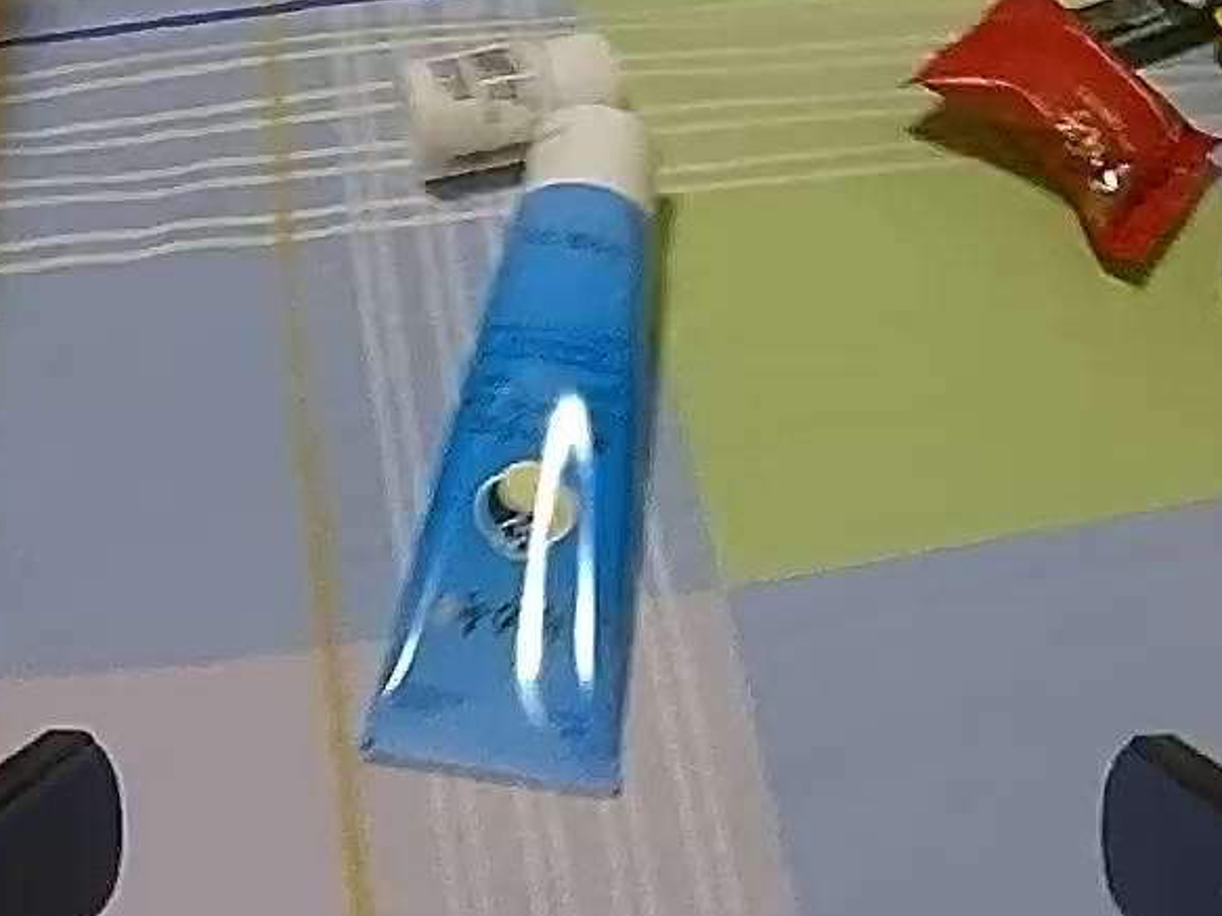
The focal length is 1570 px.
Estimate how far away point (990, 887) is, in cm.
27.3
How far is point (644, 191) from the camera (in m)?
0.33
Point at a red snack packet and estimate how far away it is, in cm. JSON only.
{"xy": [1021, 72], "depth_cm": 35.1}
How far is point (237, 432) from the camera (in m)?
0.32
